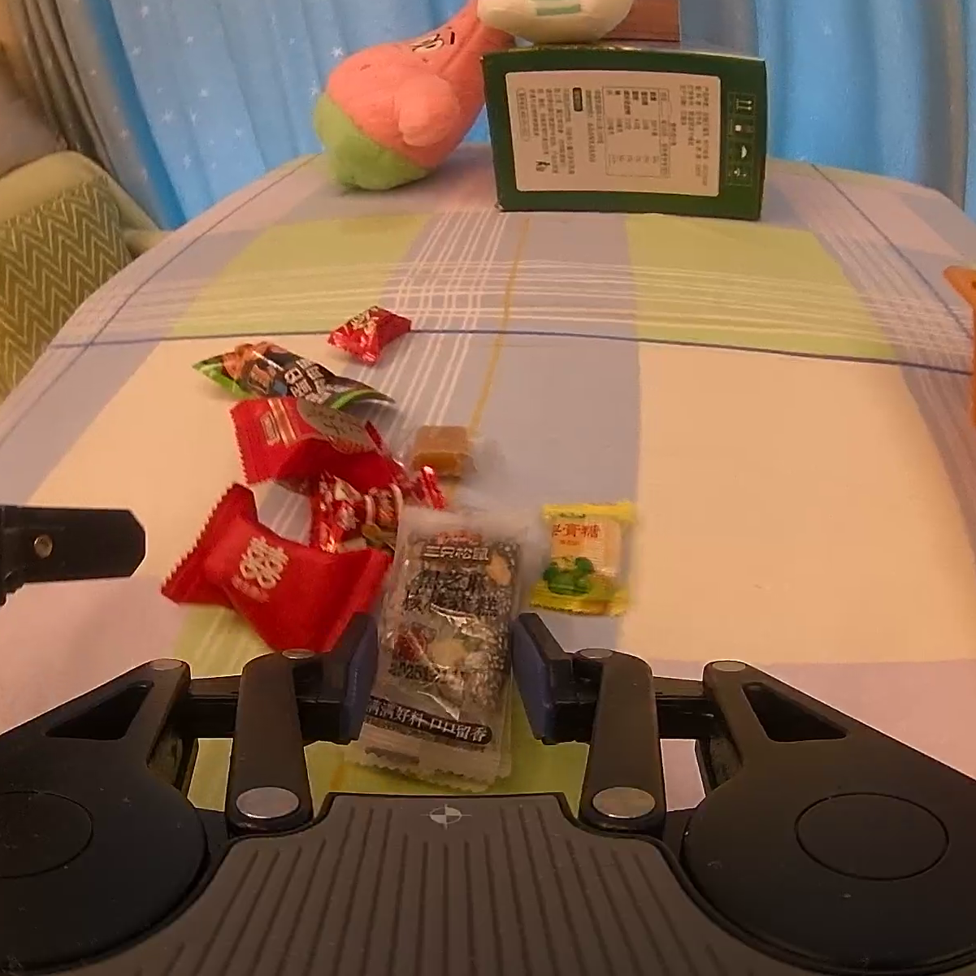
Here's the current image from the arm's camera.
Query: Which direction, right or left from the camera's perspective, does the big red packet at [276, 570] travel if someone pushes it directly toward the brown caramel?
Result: Right.
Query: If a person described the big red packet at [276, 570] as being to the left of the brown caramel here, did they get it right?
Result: Yes.
